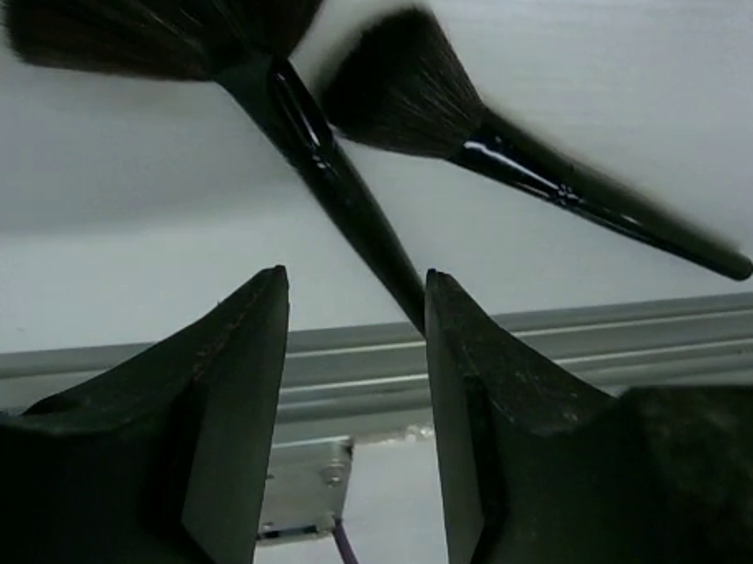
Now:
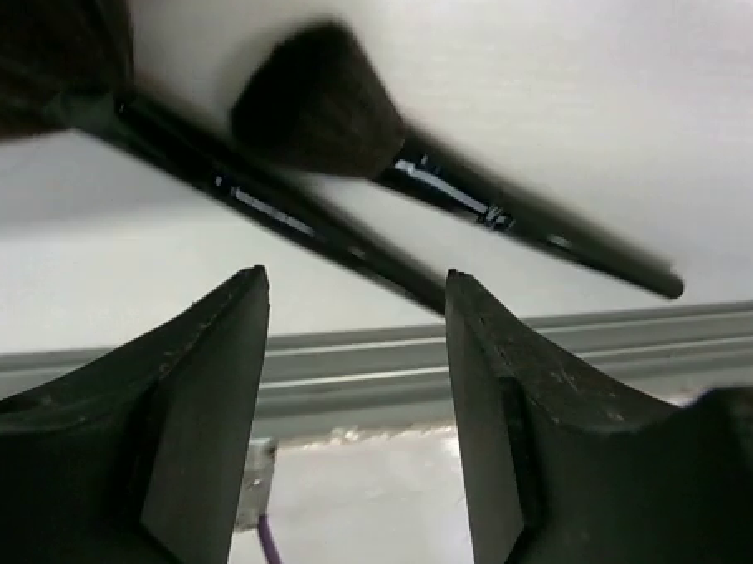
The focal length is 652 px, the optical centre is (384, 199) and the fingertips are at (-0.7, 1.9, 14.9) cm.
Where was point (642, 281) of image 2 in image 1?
[711, 261]
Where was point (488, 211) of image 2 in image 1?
[558, 189]
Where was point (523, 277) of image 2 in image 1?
[595, 258]
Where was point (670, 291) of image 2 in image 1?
[739, 272]
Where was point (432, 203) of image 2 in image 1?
[506, 181]
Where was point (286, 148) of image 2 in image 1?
[372, 126]
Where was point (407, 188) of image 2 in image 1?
[482, 166]
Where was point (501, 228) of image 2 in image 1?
[572, 205]
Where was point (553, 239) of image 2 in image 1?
[622, 218]
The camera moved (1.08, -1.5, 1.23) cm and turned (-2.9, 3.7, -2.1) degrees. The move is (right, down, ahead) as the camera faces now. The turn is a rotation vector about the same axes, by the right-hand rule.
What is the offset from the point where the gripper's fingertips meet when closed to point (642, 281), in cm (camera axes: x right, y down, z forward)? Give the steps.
Same point in image 1: (711, 261)
Lens distortion: small
With the camera's turn undone = (711, 261) rotated by (2.9, -3.7, 2.1) degrees = (657, 237)
Parallax in y = 237 - 281 = -44 px
Pixels from centre = 237 - 199 = 38 px
Depth = (focal length × move down - pixels from centre × move ahead) / parallax = (652 × (-1.5) - 38 × 1.23) / (-44) = (-978 - 46.74) / (-44) = -1024.74 / (-44) = 23.3 cm
Right of the camera = (x - centre x) × depth / focal length = (642 - 384) × 23.3 / 652 = 9.2 cm
Down from the camera = (y - centre y) × depth / focal length = (281 - 199) × 23.3 / 652 = 2.9 cm
Offset = (right, down, depth) - fingertips = (9.2, 2.9, 23.3) - (-0.7, 1.9, 14.9) = (9.9, 1.0, 8.4) cm
Would closing now pinch that exact spot? no
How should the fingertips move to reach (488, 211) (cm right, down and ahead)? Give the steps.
Same point in image 1: (558, 189)
Lens distortion: small
With the camera's turn undone = (558, 189) rotated by (2.9, -3.7, 2.1) degrees = (515, 162)
Parallax in y = 162 - 211 = -49 px
Pixels from centre = 162 - 199 = -37 px
Depth = (focal length × move down - pixels from centre × move ahead) / parallax = (652 × (-1.5) - (-37) × 1.23) / (-49) = (-978 - (-45.51)) / (-49) = -932.49 / (-49) = 19.0 cm
Right of the camera = (x - centre x) × depth / focal length = (488 - 384) × 19.0 / 652 = 3.0 cm
Down from the camera = (y - centre y) × depth / focal length = (211 - 199) × 19.0 / 652 = 0.3 cm
Offset = (right, down, depth) - fingertips = (3.0, 0.3, 19.0) - (-0.7, 1.9, 14.9) = (3.7, -1.6, 4.1) cm
Would closing now pinch that exact spot? no
